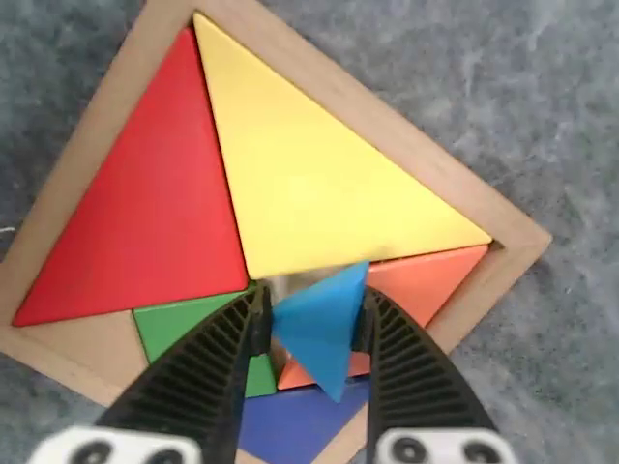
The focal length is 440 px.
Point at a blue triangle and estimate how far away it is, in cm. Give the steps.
Pixel: (314, 333)
Endpoints: (273, 316), (353, 333)
Size in the image = sqrt((353 - 273)^2 + (333 - 316)^2) = 82 px
True size: about 2.3 cm
Distance = focal length * true size / size in the image = 440 * 2.3 / 82 = 12.3 cm
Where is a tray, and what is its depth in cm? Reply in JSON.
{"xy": [517, 237], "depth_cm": 13.0}
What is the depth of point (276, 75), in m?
0.11
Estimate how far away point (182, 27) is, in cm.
11.1
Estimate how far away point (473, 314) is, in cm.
13.7
